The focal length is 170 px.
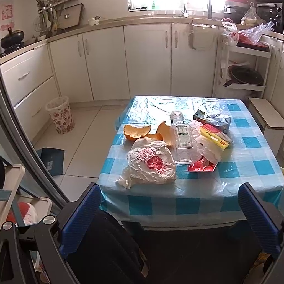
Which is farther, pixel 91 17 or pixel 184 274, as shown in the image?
pixel 91 17

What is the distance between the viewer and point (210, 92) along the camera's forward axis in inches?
53.31

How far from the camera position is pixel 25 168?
1.651 feet

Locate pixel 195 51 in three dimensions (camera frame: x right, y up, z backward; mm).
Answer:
(396, 704, -1150)

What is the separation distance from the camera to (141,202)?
1.265ft

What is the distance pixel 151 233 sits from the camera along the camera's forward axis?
26.80 inches

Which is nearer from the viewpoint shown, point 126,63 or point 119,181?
point 119,181

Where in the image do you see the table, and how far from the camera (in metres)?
(247,170), 0.385 metres

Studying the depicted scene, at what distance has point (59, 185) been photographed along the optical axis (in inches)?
37.65

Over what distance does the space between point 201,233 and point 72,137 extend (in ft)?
3.748

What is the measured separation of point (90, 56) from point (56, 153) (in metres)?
0.839

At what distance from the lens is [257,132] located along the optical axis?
0.499 m

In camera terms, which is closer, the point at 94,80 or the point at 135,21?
the point at 135,21

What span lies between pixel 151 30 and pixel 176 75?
0.424m

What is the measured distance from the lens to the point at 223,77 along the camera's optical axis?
1084mm

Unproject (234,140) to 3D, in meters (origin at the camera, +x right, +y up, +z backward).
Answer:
(0.292, 0.003, -0.483)

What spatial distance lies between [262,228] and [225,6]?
6.410ft

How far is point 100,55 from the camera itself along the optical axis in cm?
128.1
